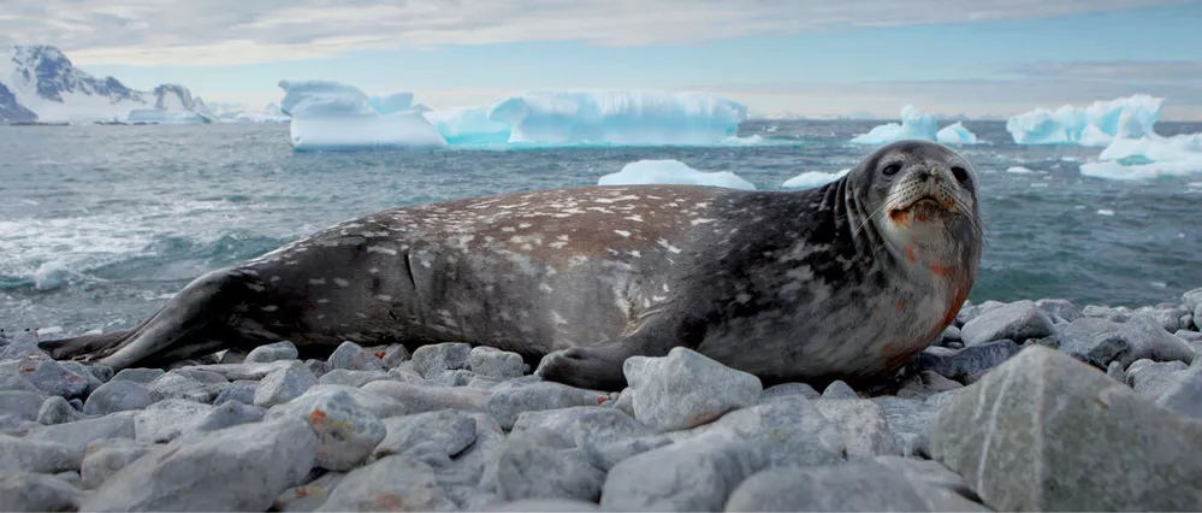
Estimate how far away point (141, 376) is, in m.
3.121
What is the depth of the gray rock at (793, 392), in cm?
264.3
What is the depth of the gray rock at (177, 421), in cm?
208.0
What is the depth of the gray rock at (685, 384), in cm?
197.9
